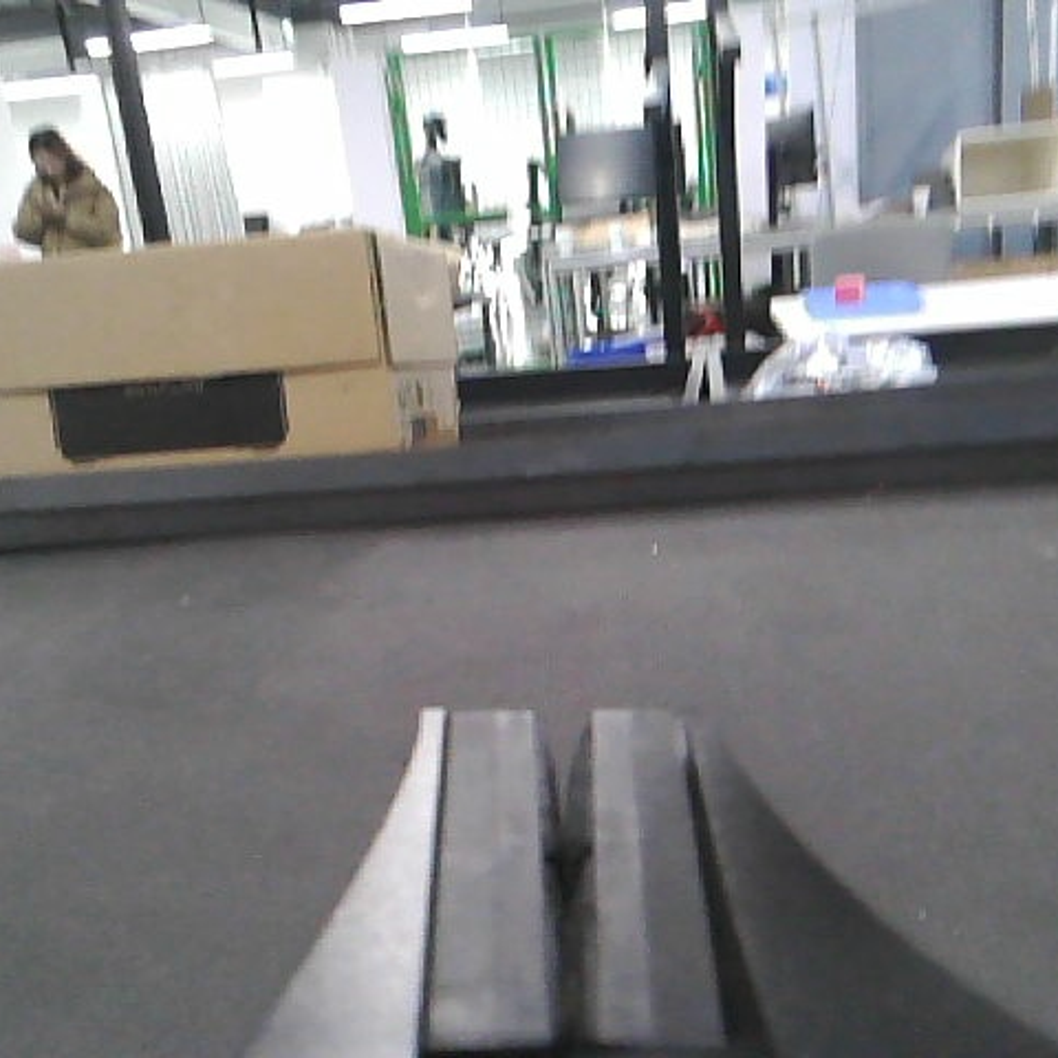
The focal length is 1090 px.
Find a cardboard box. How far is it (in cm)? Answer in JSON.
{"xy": [265, 347], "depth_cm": 106.0}
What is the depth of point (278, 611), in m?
0.880
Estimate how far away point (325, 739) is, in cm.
66.7
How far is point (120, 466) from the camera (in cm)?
111.3
